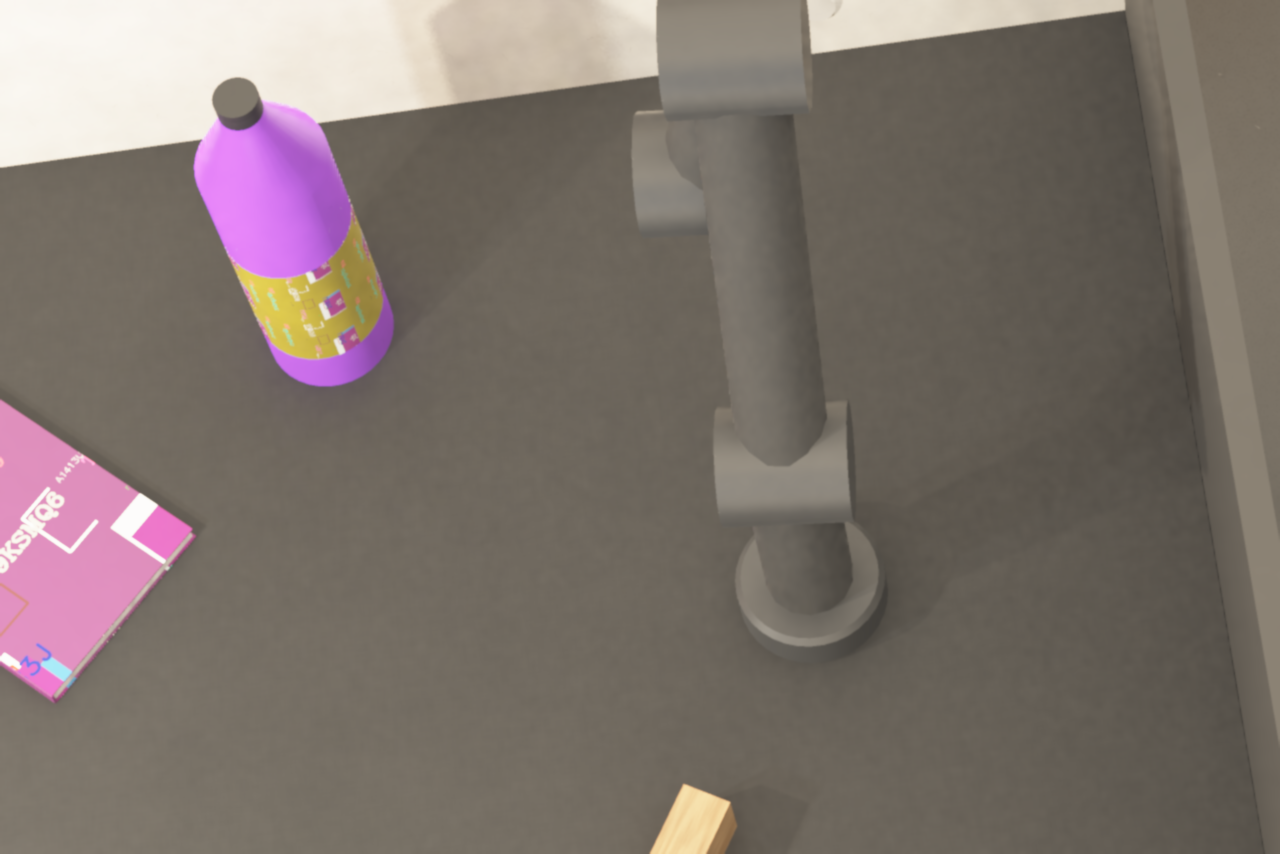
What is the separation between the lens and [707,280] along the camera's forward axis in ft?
9.094

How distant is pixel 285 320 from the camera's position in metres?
2.690

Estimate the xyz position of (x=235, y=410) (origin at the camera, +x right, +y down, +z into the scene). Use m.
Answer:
(-0.280, -0.011, 2.773)

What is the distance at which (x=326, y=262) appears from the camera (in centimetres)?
263.7

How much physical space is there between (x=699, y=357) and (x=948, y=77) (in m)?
0.276

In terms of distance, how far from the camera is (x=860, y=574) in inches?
103.07

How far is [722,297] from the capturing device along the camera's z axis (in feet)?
7.777

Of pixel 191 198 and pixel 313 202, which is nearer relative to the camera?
pixel 313 202

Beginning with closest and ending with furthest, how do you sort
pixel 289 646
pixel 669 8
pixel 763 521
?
1. pixel 669 8
2. pixel 763 521
3. pixel 289 646

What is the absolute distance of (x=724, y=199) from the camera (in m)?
2.310

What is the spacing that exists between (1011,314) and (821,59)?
0.248 m

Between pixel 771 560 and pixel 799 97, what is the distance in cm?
40.8

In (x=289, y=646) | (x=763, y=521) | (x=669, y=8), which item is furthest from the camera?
(x=289, y=646)

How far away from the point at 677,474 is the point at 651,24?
32.5cm

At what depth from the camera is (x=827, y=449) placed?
243.7 centimetres

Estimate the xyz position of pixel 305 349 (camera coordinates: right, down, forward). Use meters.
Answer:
(-0.227, -0.053, 2.725)

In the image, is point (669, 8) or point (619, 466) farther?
point (619, 466)

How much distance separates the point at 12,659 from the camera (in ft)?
8.840

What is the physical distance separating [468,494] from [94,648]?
0.272m

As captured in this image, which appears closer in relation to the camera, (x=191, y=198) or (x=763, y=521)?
(x=763, y=521)

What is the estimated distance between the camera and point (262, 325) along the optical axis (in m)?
2.729

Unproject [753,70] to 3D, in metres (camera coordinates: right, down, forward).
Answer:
(0.063, -0.199, 2.235)

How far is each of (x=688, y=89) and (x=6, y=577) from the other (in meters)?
0.724
